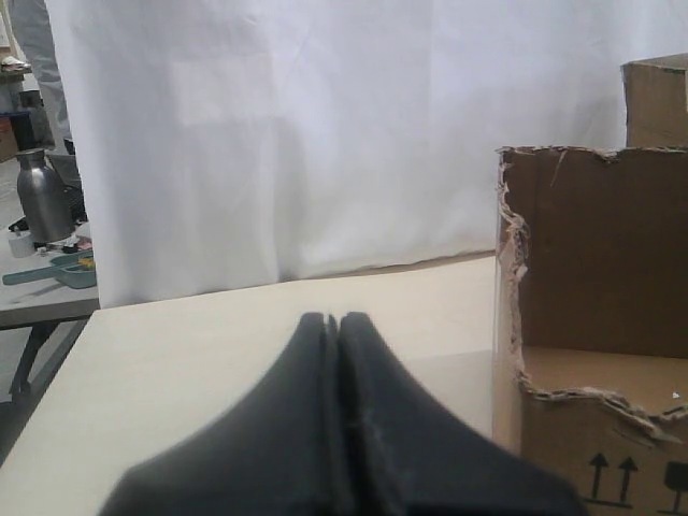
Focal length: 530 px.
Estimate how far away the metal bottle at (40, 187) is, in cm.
91.9
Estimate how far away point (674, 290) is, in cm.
44.8
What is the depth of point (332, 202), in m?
0.69
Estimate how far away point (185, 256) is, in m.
0.69
